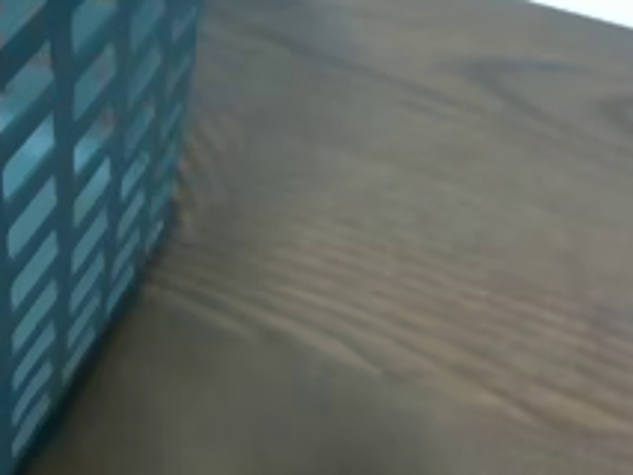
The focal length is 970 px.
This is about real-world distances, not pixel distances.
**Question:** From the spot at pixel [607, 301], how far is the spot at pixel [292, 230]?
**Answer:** Roughly 162 millimetres.

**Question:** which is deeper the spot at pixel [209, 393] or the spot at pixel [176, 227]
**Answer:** The spot at pixel [176, 227].

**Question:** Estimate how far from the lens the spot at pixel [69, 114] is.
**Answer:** Roughly 260 millimetres.

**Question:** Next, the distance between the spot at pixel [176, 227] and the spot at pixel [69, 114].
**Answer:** Roughly 226 millimetres.

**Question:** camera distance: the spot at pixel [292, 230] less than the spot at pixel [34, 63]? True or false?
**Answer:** False.

